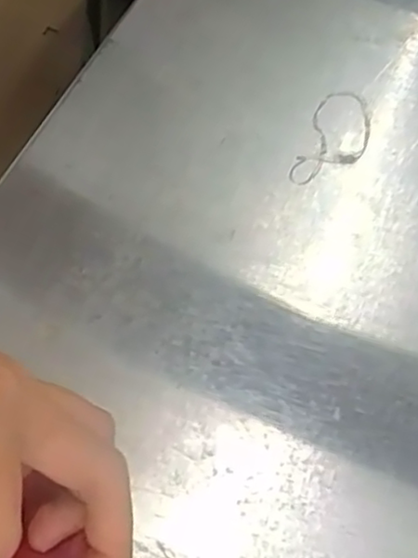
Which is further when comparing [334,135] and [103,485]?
[334,135]

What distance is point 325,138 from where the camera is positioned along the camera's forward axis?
33.2cm

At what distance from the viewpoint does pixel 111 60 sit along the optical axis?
35.0cm

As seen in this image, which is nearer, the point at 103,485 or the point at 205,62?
the point at 103,485

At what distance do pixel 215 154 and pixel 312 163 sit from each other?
0.047m

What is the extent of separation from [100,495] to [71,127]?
0.634 feet

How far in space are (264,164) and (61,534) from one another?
0.615 ft

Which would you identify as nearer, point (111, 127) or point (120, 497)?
point (120, 497)

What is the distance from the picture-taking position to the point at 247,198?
327mm

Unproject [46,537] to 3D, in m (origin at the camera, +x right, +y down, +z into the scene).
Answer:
(-0.055, 0.087, 0.230)

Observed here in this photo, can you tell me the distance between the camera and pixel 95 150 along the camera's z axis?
340 mm

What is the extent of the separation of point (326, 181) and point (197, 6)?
0.141m

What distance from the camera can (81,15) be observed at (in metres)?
1.267

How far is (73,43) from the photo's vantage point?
4.268 ft

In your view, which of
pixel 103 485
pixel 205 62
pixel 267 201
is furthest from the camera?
pixel 205 62

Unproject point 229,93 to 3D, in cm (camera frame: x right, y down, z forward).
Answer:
(1.1, -9.7, 34.4)

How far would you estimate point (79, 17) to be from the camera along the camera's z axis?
1.271 m

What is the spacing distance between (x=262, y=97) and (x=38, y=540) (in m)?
0.233

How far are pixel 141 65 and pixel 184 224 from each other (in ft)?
0.290

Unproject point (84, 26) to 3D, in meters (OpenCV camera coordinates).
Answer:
(-0.243, -0.495, 1.270)

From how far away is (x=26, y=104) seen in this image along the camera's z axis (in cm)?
143.8

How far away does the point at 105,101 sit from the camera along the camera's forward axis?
336 mm

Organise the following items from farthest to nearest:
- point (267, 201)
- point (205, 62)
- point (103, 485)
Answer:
point (205, 62) → point (267, 201) → point (103, 485)
